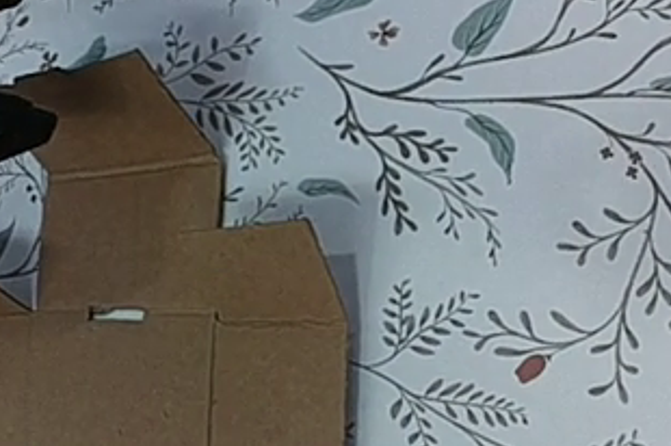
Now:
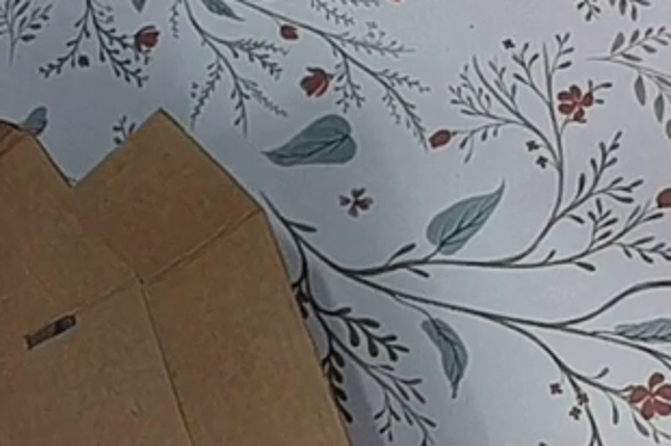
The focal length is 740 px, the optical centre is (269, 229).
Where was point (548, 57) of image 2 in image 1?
out of view
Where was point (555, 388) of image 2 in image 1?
[606, 153]
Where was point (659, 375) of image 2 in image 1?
out of view
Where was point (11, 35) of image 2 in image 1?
out of view
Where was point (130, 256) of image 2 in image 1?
moved
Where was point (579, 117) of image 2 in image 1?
out of view
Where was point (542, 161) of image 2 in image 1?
out of view
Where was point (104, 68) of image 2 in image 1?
out of view
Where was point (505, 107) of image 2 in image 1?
out of view
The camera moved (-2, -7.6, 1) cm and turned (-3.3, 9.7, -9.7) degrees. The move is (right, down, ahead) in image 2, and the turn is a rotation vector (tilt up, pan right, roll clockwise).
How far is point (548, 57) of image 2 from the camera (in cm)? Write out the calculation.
In image 1: out of view, so can't triangulate
Depth ≈ 25.2 cm
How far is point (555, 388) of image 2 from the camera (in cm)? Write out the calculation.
In image 1: (606, 153)
Lens distortion: too large to triangulate
Depth ≈ 23.0 cm
